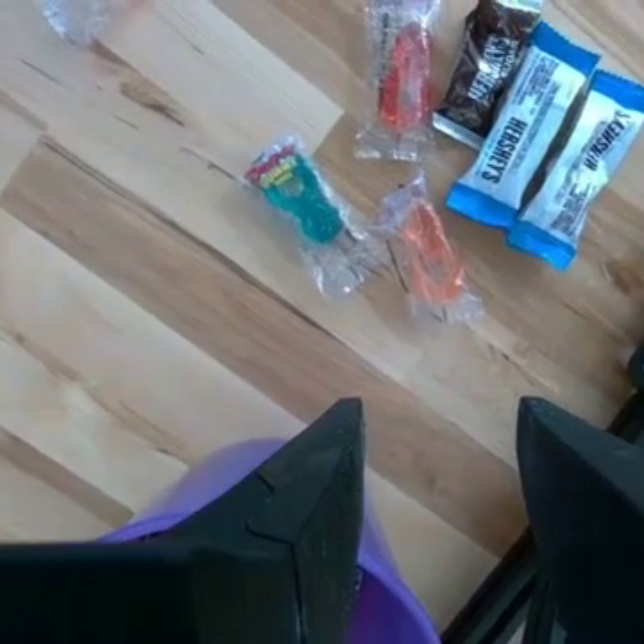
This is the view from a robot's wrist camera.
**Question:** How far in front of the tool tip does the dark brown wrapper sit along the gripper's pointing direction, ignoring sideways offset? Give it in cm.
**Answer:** The along-axis distance from the fingertips to the dark brown wrapper works out to 19.1 cm.

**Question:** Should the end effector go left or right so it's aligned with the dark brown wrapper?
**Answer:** Aligning the TCP with the dark brown wrapper requires a shift to the right.

